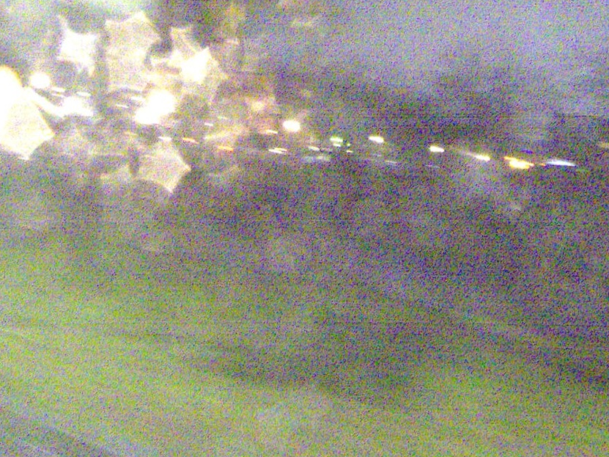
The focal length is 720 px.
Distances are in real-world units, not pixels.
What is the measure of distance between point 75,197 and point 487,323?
9710mm

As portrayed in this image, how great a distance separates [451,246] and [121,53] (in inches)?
308

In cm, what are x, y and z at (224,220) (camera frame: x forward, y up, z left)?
(1269, 14, 141)

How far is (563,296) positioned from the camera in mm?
9102

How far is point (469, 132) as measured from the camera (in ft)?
141

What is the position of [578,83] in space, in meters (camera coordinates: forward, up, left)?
(37.66, 7.27, -14.27)

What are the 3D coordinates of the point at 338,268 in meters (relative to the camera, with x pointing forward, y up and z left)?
(9.28, -0.48, -0.42)

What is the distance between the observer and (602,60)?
3498 centimetres

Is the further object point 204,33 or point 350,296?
point 204,33

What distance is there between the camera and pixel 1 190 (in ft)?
48.6

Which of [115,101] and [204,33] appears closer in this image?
[115,101]

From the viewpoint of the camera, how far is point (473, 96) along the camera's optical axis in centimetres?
4468

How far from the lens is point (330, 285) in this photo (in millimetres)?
8068

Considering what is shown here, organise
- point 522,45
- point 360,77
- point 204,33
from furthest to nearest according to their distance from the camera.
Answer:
point 360,77, point 522,45, point 204,33

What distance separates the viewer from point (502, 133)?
43.0 m

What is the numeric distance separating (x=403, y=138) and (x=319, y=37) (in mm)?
34985

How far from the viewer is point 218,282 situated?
304 inches

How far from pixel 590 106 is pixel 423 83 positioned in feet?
36.5

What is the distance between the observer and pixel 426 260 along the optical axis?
34.7 ft

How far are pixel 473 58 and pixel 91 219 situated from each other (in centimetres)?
3571

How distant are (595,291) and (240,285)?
494cm

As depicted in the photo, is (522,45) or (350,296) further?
(522,45)

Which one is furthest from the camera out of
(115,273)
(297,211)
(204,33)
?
(204,33)
